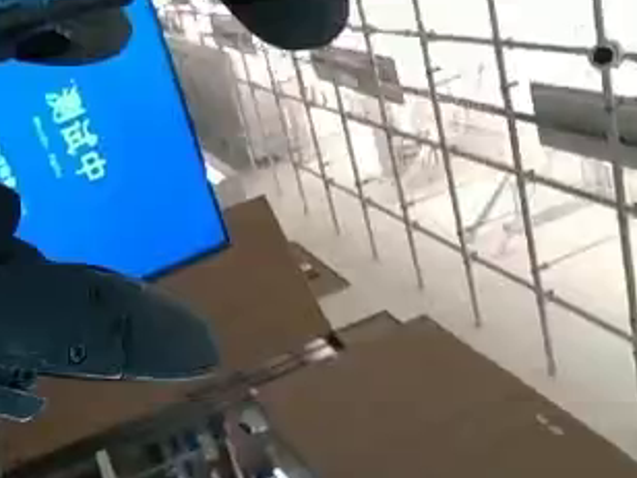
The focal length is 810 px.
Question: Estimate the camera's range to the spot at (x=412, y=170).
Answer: Roughly 468.6 cm.

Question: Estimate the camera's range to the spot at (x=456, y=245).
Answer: Roughly 436.6 cm.

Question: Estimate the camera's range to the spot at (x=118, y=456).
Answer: Roughly 324.4 cm.

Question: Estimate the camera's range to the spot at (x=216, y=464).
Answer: Roughly 325.8 cm.

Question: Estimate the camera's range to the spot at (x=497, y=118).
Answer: Roughly 393.9 cm.

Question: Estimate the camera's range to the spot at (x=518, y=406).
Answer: Roughly 315.4 cm.

